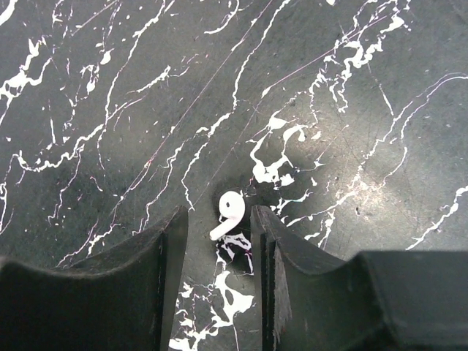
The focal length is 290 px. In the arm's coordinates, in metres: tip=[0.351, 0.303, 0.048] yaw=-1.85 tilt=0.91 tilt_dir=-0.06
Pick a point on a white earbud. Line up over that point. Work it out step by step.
White earbud: at (231, 201)
Spot straight below the gripper: (232, 205)
Offset right in the image ≈ -0.001 m
Offset up in the image ≈ 0.003 m
Image right, in the arm's axes = (cos(yaw), sin(yaw)) = (cos(-1.85), sin(-1.85)) = (-0.276, -0.961)
Image up, in the arm's axes = (-sin(yaw), cos(yaw)) = (0.961, -0.276)
Move = offset right · image right + offset up · image up = -0.001 · (-0.276, -0.961) + 0.003 · (0.961, -0.276) = (0.003, 0.000) m
Target = tip + move = (0.351, 0.303) + (0.003, 0.000) = (0.354, 0.303) m
Length of the move = √(0.003² + 0.000²) = 0.003 m
Lined up before the move (within 0.02 m)? 0.003 < 0.02, so yes
